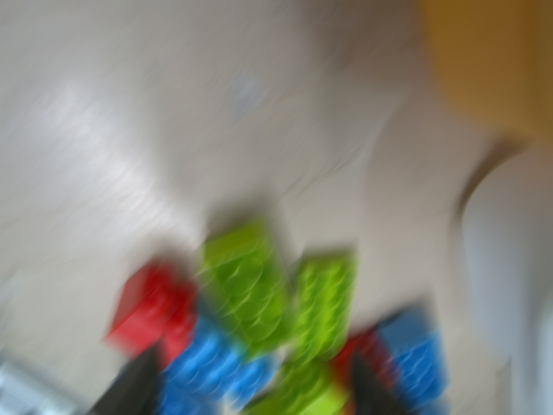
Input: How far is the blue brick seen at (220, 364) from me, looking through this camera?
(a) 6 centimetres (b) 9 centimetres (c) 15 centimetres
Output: (c) 15 centimetres
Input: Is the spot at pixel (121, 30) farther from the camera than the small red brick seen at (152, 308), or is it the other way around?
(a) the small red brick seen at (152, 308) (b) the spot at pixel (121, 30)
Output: (a) the small red brick seen at (152, 308)
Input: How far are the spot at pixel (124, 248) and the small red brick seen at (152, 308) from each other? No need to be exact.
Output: 3 centimetres
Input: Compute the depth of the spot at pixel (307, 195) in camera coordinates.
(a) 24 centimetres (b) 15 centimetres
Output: (b) 15 centimetres
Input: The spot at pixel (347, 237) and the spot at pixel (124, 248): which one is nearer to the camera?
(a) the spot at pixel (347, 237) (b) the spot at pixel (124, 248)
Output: (b) the spot at pixel (124, 248)
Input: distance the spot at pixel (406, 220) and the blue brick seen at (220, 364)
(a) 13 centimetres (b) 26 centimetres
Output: (a) 13 centimetres
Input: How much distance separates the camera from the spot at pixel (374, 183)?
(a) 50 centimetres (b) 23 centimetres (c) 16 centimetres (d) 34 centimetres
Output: (c) 16 centimetres
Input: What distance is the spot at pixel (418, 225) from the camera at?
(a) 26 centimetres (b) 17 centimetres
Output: (b) 17 centimetres
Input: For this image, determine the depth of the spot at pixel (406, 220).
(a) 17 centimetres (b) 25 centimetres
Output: (a) 17 centimetres
